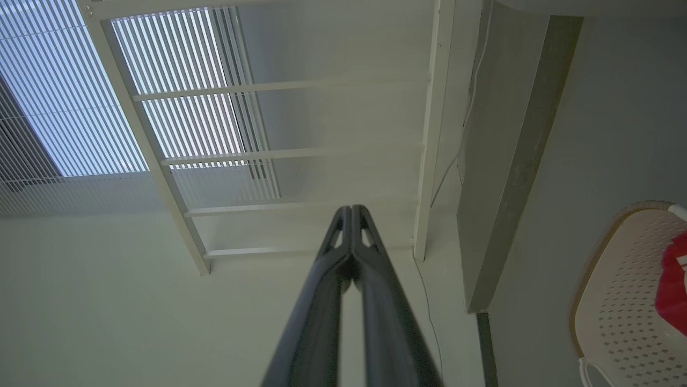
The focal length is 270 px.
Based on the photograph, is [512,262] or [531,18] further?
[512,262]

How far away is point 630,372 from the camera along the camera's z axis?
35.6 centimetres

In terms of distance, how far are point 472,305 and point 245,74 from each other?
3.535ft

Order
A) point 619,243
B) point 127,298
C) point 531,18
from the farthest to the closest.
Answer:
1. point 127,298
2. point 531,18
3. point 619,243

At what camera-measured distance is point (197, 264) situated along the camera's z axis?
40.30 inches

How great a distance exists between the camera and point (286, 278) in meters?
1.04

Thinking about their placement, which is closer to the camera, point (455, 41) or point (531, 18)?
point (531, 18)

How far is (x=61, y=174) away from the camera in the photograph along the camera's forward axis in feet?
3.64

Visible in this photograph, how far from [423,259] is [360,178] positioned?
1.305ft

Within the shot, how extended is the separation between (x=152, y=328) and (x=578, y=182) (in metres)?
1.44

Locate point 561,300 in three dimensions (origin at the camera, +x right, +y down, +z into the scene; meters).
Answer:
(0.517, 0.254, 0.613)

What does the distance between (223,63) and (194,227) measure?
570mm

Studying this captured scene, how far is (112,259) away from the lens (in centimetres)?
110.4

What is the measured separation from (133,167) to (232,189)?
44.8cm

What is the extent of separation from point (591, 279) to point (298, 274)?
2.899ft

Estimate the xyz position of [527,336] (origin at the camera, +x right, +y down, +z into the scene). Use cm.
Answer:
(53.0, 41.3, 74.5)

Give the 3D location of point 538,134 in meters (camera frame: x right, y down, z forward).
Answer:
(0.460, -0.139, 0.616)

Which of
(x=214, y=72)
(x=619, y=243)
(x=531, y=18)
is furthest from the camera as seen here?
(x=214, y=72)

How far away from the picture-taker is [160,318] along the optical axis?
101.3 centimetres

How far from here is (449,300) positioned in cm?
98.6

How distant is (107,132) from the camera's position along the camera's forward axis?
39.80 inches

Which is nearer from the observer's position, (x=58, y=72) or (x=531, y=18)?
(x=531, y=18)

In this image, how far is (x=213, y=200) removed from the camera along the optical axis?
3.624 feet
